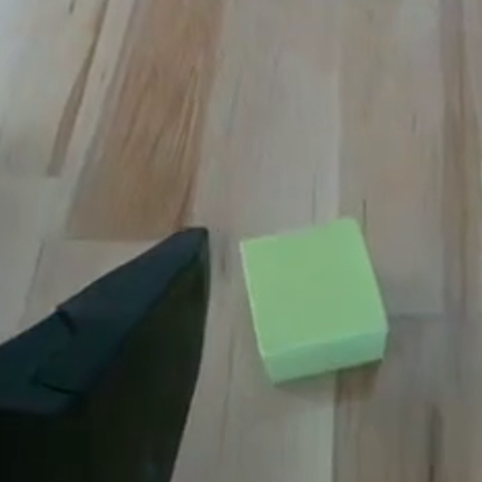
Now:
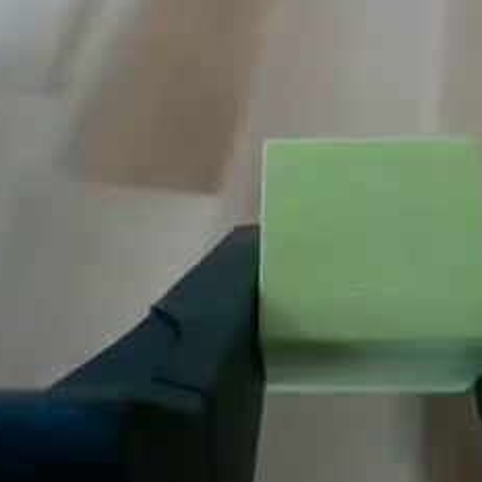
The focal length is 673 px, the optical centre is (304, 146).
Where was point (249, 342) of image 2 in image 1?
on the gripper
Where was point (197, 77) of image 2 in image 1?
[162, 154]
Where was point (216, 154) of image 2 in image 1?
[181, 211]
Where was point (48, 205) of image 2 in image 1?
[61, 257]
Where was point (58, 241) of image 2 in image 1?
[72, 282]
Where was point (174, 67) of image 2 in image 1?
[145, 147]
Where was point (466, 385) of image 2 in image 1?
on the gripper
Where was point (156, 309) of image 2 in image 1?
on the gripper
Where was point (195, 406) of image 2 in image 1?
on the gripper
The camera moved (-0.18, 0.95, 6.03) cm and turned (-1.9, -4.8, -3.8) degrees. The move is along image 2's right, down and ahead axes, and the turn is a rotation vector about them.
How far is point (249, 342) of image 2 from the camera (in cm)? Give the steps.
Same point in image 1: it moves with the camera, so can't triangulate
Depth by eye: about 7.9 cm
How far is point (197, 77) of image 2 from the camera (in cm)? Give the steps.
Same point in image 1: (162, 154)
Lens distortion: small
Corrected for the turn = (162, 154) rotated by (1.9, 4.8, 3.8) degrees = (220, 124)
Shift in y = 124 - 77 = 47 px
Pixels from centre = 124 - 146 = -22 px
Depth = (focal length * move down - pixels from centre * move ahead) / shift = (673 * 0.95 - (-22) * 6.03) / 47 = (639.35 - (-132.66)) / 47 = 772.01 / 47 = 16.4 cm
